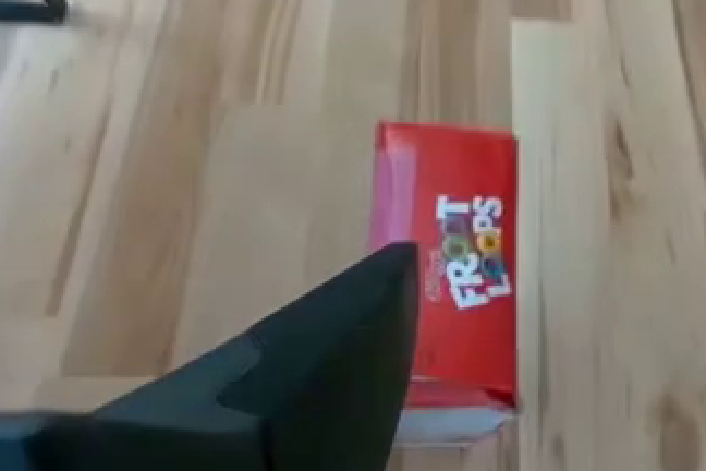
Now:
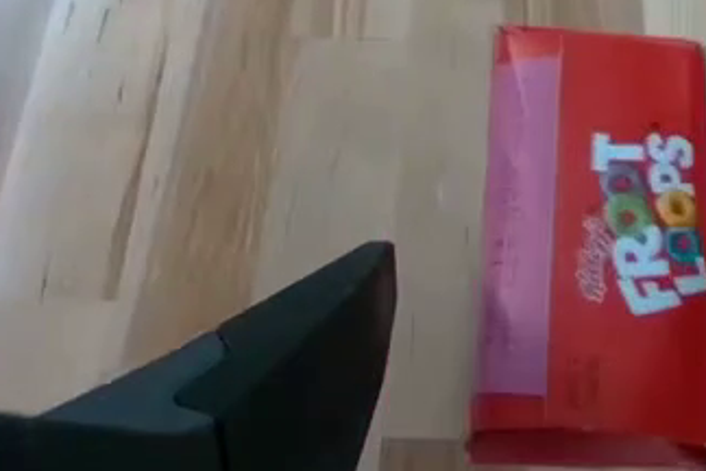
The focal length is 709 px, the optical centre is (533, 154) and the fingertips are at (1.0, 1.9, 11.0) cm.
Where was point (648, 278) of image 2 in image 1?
[468, 286]
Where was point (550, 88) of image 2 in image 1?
[410, 167]
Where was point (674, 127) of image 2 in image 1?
[491, 191]
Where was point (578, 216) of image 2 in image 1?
[426, 248]
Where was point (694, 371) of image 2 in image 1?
[496, 345]
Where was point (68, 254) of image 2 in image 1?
[14, 278]
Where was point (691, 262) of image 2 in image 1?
[498, 277]
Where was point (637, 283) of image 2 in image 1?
[461, 289]
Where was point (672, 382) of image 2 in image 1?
[481, 352]
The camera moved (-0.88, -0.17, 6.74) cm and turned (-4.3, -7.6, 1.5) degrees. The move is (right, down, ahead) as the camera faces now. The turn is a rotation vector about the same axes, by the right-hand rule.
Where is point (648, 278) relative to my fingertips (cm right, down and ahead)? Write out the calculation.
In image 1: (468, 286)
Lens distortion: small
Without the rotation = (468, 286) rotated by (4.3, 7.6, -1.5) degrees = (565, 232)
Parallax in x = 565 - 648 = -83 px
Pixels from centre = 565 - 533 = 32 px
Depth = (focal length · move right - pixels from centre · move ahead) / parallax = (709 · (-0.88) - 32 · 6.74) / (-83) = (-623.92 - 215.68) / (-83) = -839.6 / (-83) = 10.1 cm
Right of the camera = (x - centre x) · depth / focal length = (648 - 533) · 10.1 / 709 = 1.6 cm
Down from the camera = (y - centre y) · depth / focal length = (278 - 154) · 10.1 / 709 = 1.8 cm
From the fingertips = (right, down, depth) - fingertips = (1.6, 1.8, 10.1) - (1.0, 1.9, 11.0) = (0.6, -0.1, -0.9) cm
Would closing now pinch that exact spot? yes
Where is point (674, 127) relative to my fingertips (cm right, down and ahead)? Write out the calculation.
In image 1: (491, 191)
Lens distortion: small
Without the rotation = (491, 191) rotated by (4.3, 7.6, -1.5) degrees = (586, 138)
Parallax in x = 586 - 674 = -88 px
Pixels from centre = 586 - 533 = 53 px
Depth = (focal length · move right - pixels from centre · move ahead) / parallax = (709 · (-0.88) - 53 · 6.74) / (-88) = (-623.92 - 357.22) / (-88) = -981.14 / (-88) = 11.1 cm
Right of the camera = (x - centre x) · depth / focal length = (674 - 533) · 11.1 / 709 = 2.2 cm
Down from the camera = (y - centre y) · depth / focal length = (127 - 154) · 11.1 / 709 = -0.4 cm
From the fingertips = (right, down, depth) - fingertips = (2.2, -0.4, 11.1) - (1.0, 1.9, 11.0) = (1.2, -2.3, 0.1) cm
Would closing now pinch that exact spot? no
